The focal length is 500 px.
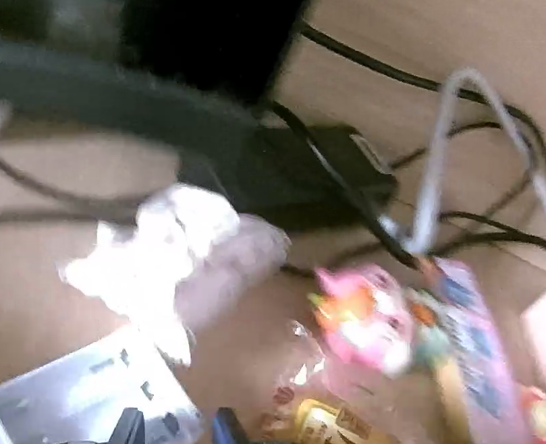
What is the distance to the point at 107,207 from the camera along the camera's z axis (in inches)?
8.44

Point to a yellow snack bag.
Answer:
(323, 430)

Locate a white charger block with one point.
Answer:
(75, 407)

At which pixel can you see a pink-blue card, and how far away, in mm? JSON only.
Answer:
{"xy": [472, 356], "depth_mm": 222}

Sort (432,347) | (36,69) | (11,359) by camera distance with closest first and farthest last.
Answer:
(36,69)
(11,359)
(432,347)

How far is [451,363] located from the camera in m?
0.219

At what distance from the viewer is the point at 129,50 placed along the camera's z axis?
0.360 feet

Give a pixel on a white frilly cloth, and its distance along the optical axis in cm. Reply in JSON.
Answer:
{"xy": [169, 262], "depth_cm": 15.5}

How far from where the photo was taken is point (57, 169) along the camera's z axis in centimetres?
21.8

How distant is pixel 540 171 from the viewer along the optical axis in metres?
0.303

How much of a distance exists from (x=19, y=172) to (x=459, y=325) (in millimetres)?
216

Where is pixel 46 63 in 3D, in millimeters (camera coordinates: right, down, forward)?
(-50, -39, 107)

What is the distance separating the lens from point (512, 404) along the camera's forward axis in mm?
214

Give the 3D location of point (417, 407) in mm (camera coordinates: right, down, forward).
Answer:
(67, 79, 211)

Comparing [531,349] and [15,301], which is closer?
[15,301]

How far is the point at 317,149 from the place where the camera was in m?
0.235

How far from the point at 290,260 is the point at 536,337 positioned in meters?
0.183

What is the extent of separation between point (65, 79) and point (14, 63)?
1.3cm

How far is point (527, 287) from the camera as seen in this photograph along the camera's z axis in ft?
1.073

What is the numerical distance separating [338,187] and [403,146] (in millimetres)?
82

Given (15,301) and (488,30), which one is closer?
(15,301)
